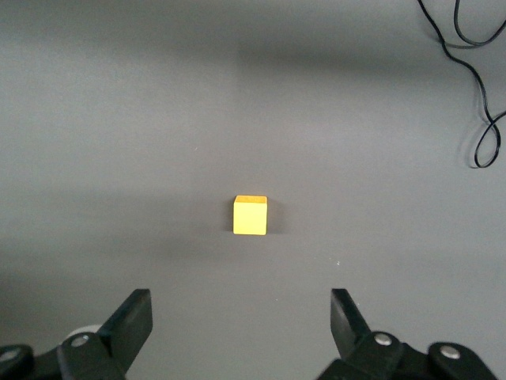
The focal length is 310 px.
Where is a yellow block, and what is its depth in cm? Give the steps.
Pixel: (249, 214)
Edge pixels: (232, 215), (267, 215)
Span in the image = 267 - 232 = 35 px
Actual span ≈ 5.3 cm
Depth = focal length * actual span / span in the image = 310 * 5.3 / 35 = 46.9 cm
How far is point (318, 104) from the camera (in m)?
0.48
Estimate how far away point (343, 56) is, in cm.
46.6
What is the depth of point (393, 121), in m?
0.48
